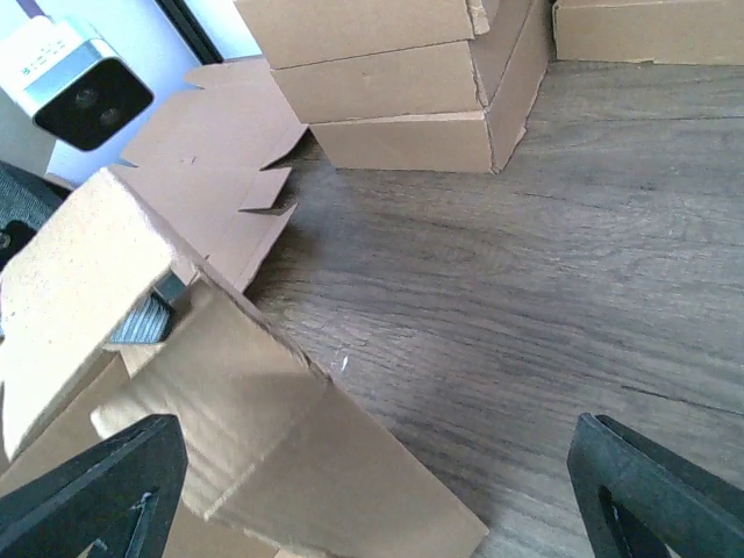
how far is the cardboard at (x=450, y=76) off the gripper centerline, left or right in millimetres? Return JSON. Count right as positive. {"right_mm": 55}
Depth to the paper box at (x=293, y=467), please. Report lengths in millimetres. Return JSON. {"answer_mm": 129}
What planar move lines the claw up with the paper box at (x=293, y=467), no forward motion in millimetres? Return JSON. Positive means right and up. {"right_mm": -24, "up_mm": -32}
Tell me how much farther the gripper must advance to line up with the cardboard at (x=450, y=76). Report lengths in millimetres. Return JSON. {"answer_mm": 300}
